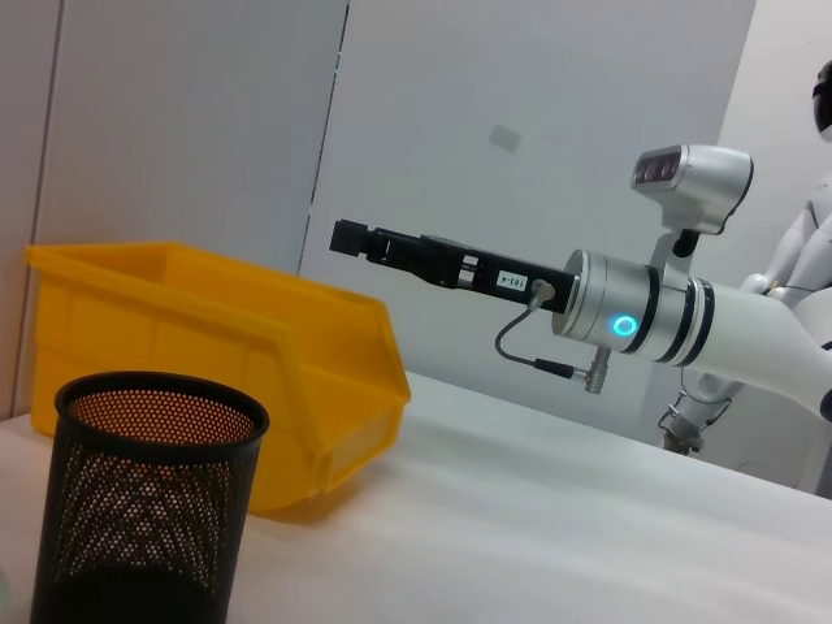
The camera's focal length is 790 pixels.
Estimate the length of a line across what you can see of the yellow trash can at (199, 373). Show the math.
Physical size: about 24.0 cm
Edges: (34, 326), (397, 429)
Size in the image = sqrt((397 - 34)^2 + (429 - 326)^2) = 377 px
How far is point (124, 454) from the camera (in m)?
0.285
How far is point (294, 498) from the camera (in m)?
0.447
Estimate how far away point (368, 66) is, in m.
0.849
